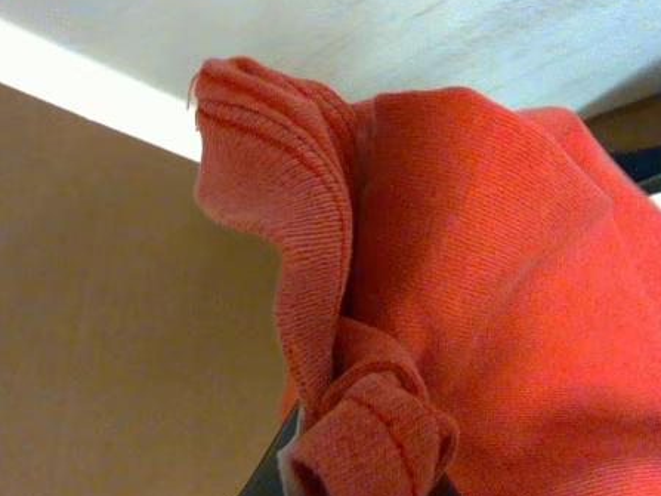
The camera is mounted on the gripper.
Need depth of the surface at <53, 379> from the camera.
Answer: 24.8cm
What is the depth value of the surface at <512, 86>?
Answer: 31.9cm
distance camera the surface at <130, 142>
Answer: 32.3cm
